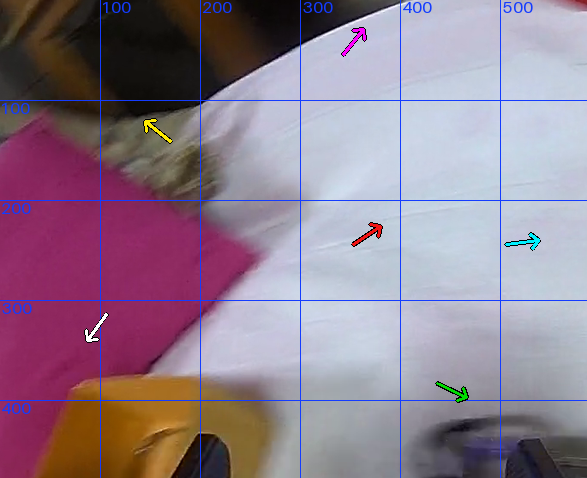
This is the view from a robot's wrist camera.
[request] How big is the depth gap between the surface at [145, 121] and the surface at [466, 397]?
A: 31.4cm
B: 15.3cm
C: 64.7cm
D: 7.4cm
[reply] C
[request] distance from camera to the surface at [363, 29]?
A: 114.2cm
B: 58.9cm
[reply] B
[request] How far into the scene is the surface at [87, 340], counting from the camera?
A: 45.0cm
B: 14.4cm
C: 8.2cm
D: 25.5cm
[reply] A
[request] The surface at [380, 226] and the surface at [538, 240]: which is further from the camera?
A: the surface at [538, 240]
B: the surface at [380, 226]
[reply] B
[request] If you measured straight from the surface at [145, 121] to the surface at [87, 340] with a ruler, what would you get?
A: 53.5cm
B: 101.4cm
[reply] A
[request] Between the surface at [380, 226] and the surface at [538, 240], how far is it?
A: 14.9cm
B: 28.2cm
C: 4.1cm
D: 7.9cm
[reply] A
